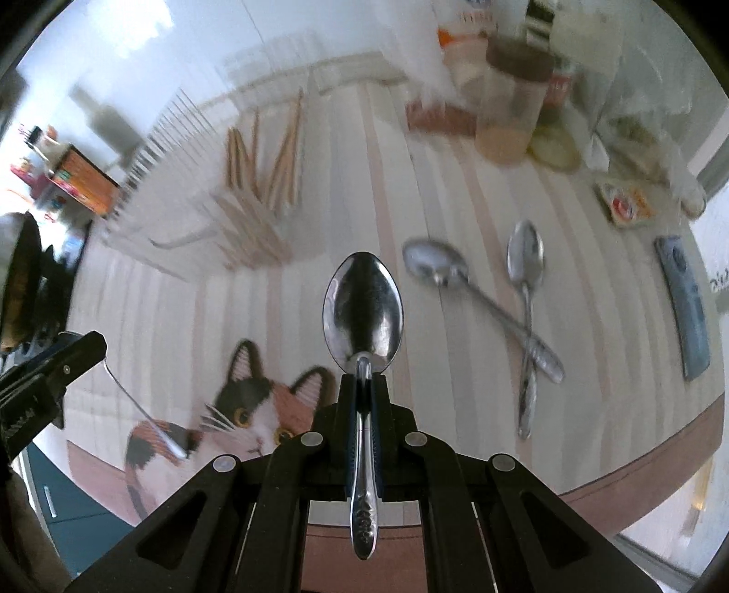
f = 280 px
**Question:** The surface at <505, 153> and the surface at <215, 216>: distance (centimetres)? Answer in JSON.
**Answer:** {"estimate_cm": 28.3}

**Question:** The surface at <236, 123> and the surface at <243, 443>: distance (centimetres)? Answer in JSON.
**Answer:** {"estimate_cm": 38.1}

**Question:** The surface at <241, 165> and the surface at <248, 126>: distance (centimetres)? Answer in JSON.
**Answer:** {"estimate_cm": 8.2}

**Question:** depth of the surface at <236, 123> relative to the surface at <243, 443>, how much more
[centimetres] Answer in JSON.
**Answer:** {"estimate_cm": 12.8}

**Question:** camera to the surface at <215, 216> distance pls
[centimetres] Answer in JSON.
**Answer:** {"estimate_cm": 25.4}

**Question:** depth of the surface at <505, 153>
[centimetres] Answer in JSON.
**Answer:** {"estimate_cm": 20.5}

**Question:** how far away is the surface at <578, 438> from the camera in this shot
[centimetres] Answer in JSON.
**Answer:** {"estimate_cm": 14.2}

